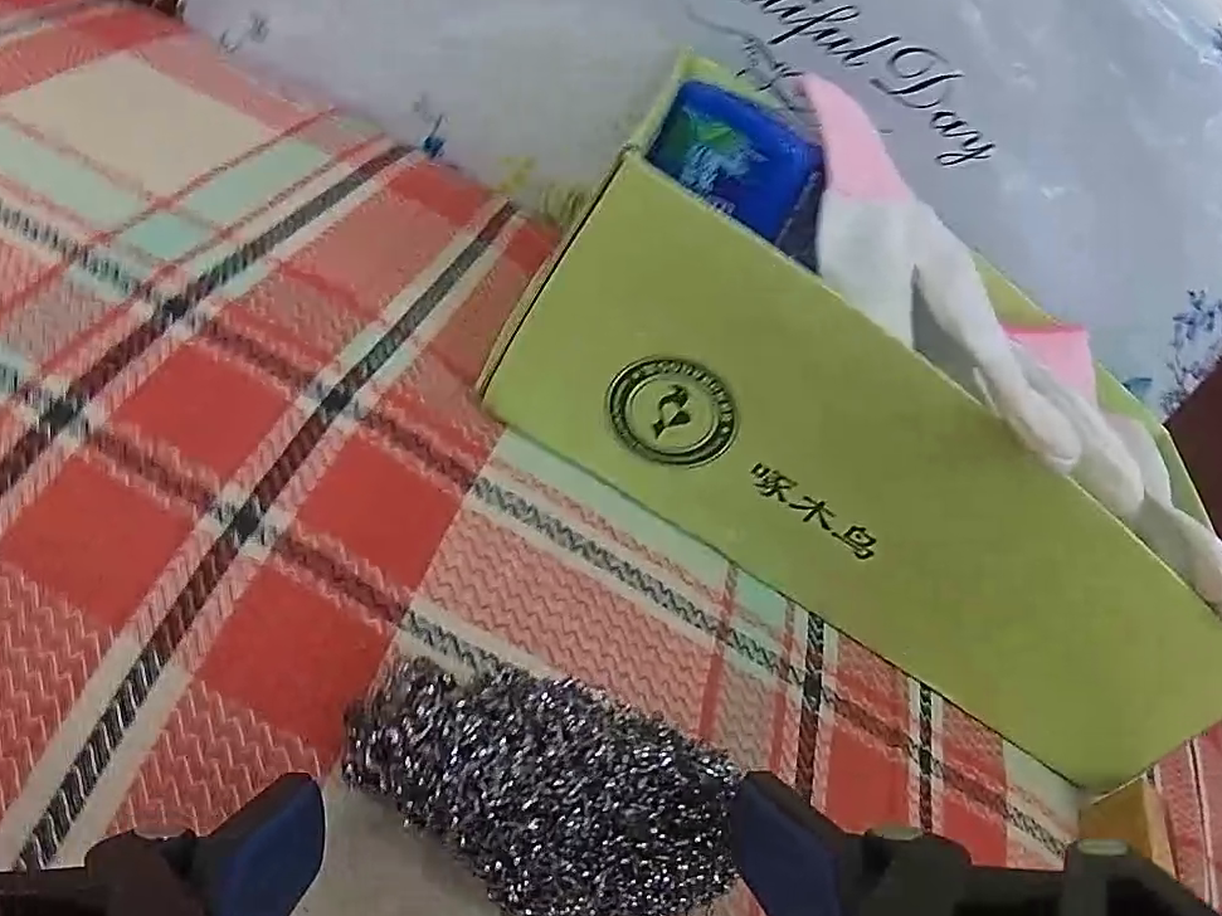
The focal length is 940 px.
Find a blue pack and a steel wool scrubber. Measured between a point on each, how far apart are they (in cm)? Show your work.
Blue pack: pixel (736, 157), depth ≈ 27.0 cm
Steel wool scrubber: pixel (541, 793), depth ≈ 16.0 cm
Difference in the image plane ≈ 17.9 cm
Depth difference = 27.0 - 16.0 = 11.0 cm
Distance = √(difference in the image plane² + depth difference²) = √(17.9² + 11.0²) = 21.0 cm
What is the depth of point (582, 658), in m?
0.224
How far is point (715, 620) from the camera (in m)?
0.256
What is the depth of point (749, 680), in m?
0.248
